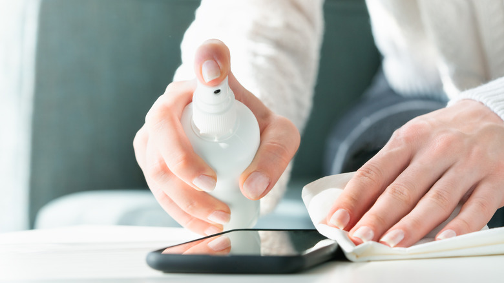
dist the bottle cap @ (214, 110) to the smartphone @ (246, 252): 3.7 in
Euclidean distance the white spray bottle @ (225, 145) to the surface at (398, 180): 5.0 in
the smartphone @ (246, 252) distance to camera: 16.5 in
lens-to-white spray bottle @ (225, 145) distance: 18.6 in
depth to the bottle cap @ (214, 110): 18.1 in
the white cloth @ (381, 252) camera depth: 17.5 in
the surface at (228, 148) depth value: 18.7 in
